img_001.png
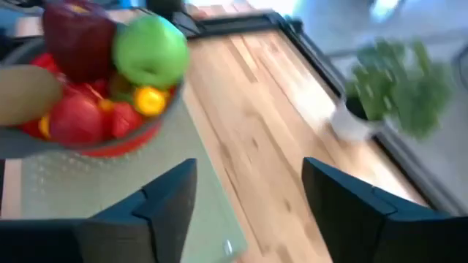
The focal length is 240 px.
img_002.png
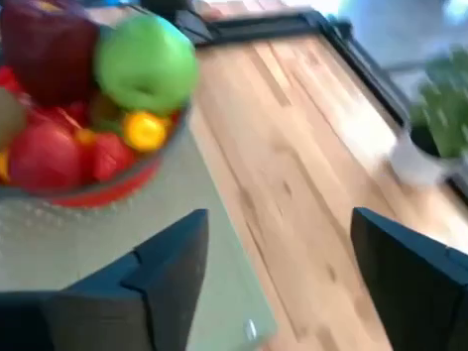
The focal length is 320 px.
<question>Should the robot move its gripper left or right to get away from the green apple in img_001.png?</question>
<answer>right</answer>
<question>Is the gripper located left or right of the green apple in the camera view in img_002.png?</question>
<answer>right</answer>
